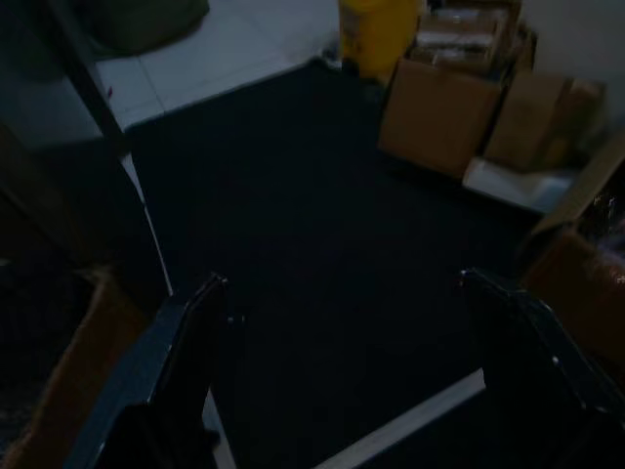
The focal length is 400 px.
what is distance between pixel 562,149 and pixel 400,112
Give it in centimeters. About 37.4 cm
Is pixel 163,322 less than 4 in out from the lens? Yes
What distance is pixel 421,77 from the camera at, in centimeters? About 93.1 cm
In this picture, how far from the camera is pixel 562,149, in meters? About 0.905 m
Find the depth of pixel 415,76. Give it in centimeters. About 93.7 cm
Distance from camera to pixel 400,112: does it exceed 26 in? Yes
